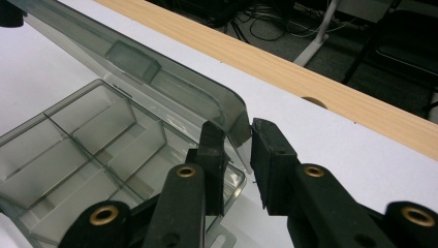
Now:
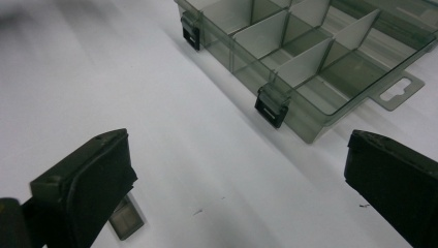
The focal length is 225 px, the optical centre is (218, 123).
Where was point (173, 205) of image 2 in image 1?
out of view
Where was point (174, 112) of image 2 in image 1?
out of view
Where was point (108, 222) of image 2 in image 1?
out of view
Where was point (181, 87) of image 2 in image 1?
out of view
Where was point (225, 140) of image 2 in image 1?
out of view
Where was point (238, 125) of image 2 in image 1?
out of view
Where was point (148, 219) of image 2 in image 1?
out of view
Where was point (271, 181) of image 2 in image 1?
out of view
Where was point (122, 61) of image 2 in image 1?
out of view
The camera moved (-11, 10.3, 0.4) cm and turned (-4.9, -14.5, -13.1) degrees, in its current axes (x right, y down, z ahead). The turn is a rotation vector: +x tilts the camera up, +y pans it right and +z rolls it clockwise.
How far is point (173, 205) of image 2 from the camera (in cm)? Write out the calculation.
Match in image 1: out of view, so can't triangulate
Estimated depth ≈ 15.3 cm
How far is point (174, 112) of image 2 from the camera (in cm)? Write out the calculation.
Match in image 1: out of view, so can't triangulate
Estimated depth ≈ 19.5 cm
